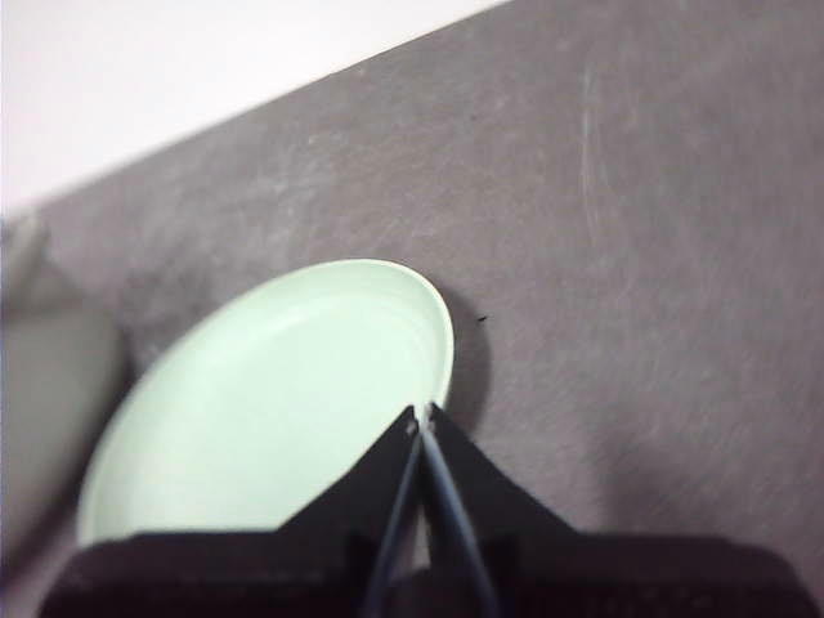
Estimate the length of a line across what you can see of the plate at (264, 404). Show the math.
Real size ~ 20.0 cm
Edge pixels: (79, 542), (430, 283)
Apparent size = sqrt((430 - 79)**2 + (542 - 283)**2) = 436 px
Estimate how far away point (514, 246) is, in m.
0.330
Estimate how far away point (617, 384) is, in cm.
23.7
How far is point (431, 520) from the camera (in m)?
0.109
